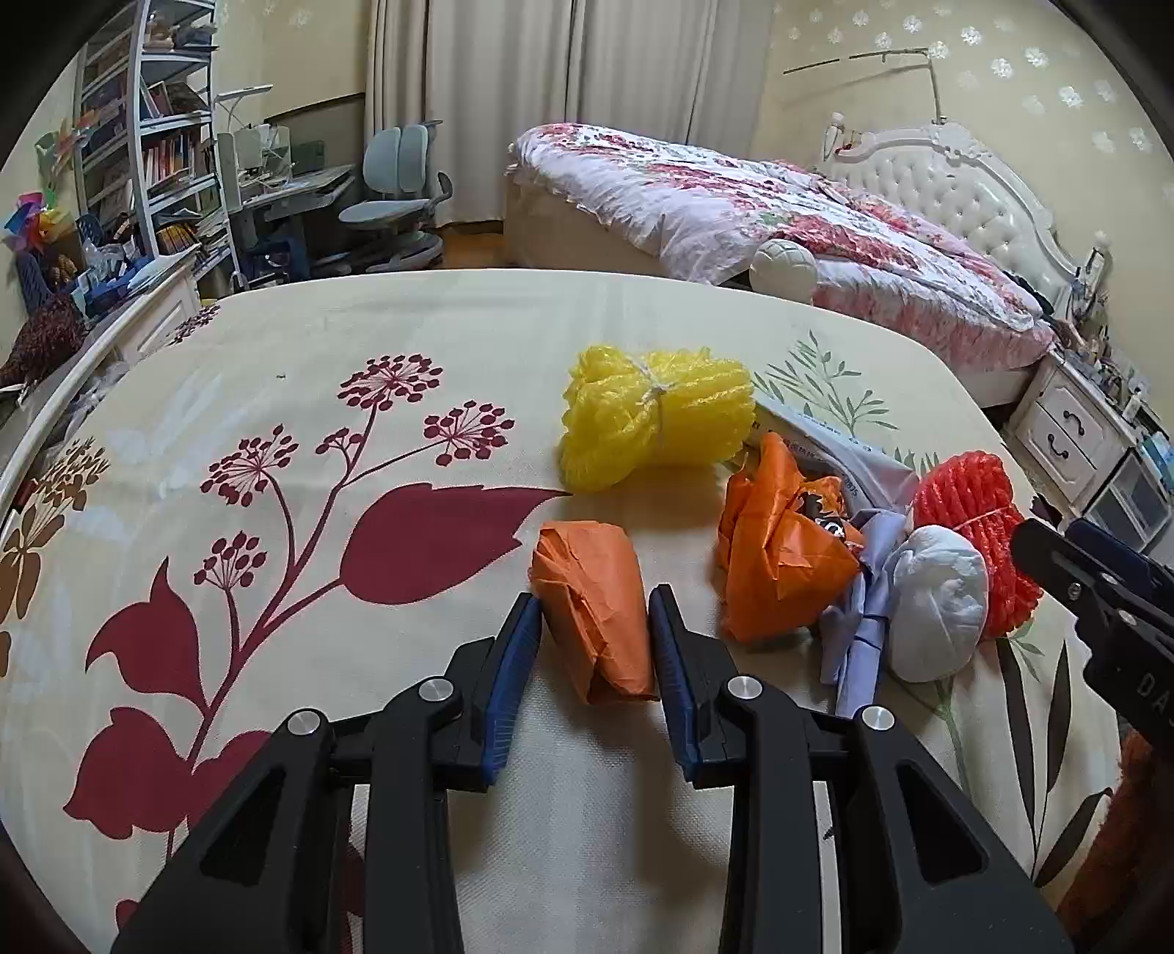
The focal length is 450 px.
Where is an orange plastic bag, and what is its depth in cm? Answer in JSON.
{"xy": [585, 571], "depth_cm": 11.4}
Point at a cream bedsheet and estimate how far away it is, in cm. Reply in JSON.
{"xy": [360, 432], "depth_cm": 18.5}
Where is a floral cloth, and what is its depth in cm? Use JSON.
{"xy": [698, 210], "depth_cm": 56.2}
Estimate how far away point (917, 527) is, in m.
0.14
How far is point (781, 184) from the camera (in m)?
1.03
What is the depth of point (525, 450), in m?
0.18
